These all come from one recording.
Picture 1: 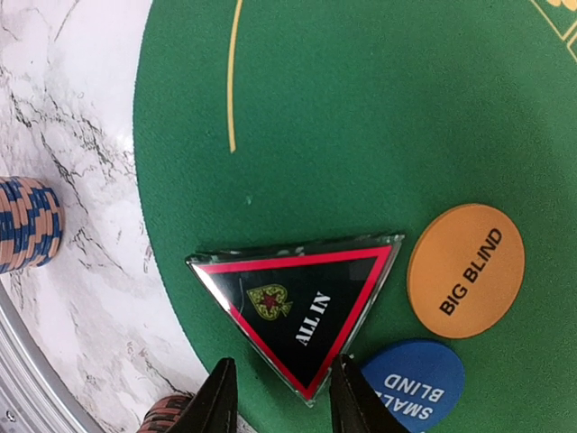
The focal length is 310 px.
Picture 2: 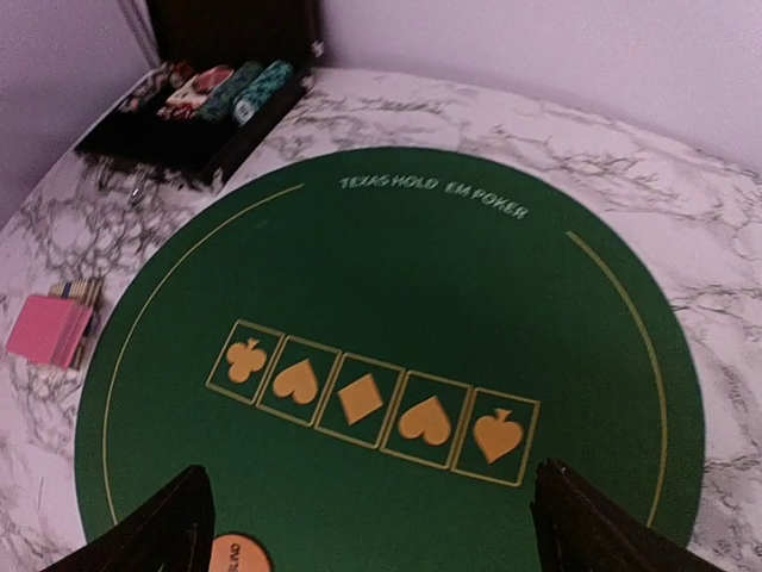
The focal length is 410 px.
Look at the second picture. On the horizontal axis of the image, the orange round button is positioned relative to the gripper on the left.
